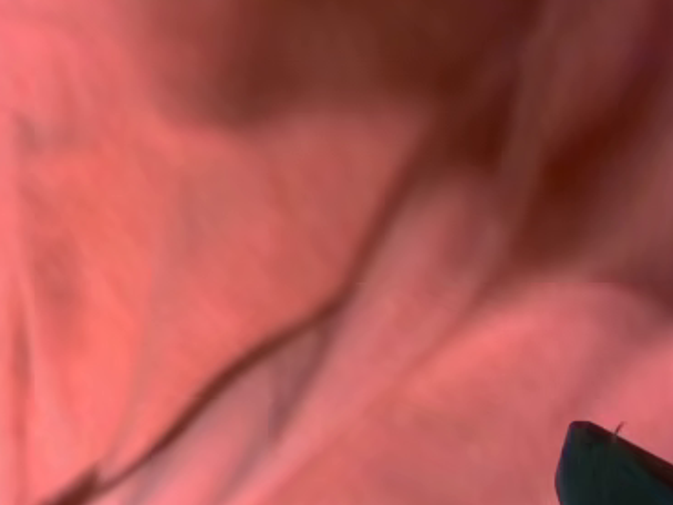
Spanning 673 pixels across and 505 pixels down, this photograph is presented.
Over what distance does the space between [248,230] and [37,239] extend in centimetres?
8.6

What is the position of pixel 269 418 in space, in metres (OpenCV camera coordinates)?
(-0.021, 0.051, 0.179)

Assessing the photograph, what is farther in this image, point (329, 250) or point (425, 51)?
point (329, 250)

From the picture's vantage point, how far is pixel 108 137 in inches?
7.11

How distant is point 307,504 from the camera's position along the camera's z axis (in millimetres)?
179

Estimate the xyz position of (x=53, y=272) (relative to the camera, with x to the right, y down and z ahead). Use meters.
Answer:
(-0.101, 0.007, 0.200)

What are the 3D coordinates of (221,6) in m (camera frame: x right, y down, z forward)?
(-0.031, -0.067, 0.158)

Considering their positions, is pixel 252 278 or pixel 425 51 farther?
pixel 252 278

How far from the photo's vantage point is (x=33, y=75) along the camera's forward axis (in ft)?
0.619

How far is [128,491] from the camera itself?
212 millimetres

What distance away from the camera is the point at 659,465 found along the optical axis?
0.267 ft

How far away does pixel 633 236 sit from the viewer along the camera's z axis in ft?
0.429

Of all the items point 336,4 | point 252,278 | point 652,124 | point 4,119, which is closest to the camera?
point 652,124

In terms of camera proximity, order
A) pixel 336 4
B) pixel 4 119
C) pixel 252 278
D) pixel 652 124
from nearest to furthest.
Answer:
pixel 652 124, pixel 336 4, pixel 252 278, pixel 4 119

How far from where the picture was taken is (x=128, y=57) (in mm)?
173

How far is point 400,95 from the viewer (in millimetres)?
144

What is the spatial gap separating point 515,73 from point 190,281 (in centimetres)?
10.7

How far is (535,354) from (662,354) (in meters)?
0.025

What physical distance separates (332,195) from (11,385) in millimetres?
163

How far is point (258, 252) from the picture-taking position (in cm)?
16.8

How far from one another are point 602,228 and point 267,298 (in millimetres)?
87

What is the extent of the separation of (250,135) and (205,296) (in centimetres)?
5.2

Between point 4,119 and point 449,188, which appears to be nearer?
point 449,188
